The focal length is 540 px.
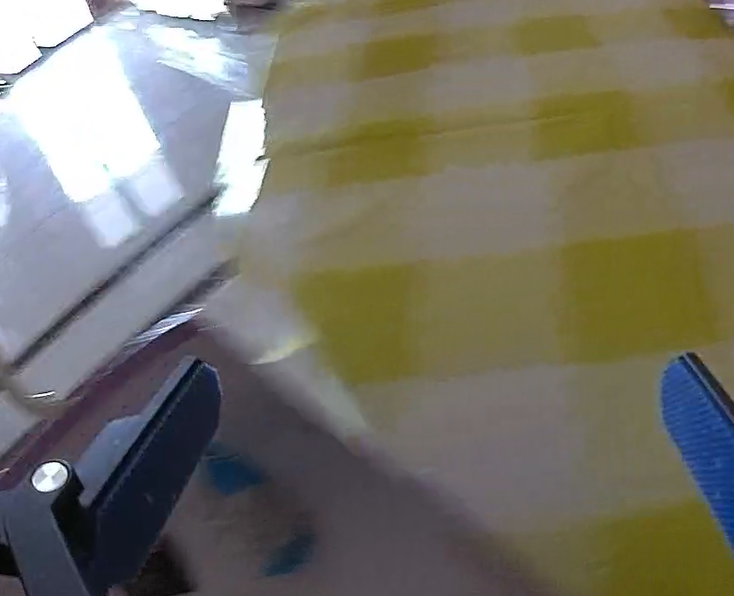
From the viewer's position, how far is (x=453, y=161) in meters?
0.266

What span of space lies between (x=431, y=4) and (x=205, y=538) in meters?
0.423

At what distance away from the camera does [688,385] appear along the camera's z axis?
0.312ft

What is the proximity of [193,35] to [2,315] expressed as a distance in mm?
2166

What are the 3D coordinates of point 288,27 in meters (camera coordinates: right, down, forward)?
(-0.080, -0.250, 0.459)

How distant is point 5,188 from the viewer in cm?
248.7

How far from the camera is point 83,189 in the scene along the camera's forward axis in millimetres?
2143

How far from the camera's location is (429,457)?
0.176 meters

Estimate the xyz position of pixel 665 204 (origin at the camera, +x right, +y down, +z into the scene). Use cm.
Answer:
(13.0, -3.8, 20.7)

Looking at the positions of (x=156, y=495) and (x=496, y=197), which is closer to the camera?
(x=156, y=495)

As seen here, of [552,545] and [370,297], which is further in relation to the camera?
[370,297]

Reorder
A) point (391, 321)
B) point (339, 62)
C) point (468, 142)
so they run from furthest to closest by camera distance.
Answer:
point (339, 62)
point (468, 142)
point (391, 321)

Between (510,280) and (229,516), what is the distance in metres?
0.150

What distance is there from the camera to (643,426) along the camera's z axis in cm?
15.6

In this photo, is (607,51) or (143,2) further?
(143,2)

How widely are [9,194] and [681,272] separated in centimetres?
309.9

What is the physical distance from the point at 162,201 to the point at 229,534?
1.872 metres

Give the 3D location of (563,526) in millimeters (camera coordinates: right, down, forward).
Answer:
(56, 72, 146)

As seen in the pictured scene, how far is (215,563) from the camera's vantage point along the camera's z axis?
0.629 feet

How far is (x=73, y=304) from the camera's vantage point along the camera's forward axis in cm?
165.0

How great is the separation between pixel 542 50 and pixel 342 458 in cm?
28.0

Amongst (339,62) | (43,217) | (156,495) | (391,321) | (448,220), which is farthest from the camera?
(43,217)

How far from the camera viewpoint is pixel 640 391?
16.4 centimetres
